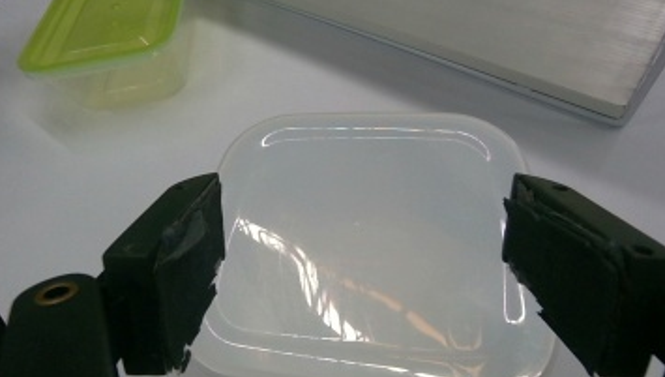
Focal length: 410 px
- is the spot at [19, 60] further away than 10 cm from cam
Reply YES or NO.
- YES
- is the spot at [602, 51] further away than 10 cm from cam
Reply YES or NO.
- YES
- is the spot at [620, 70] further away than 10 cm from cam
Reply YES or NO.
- YES
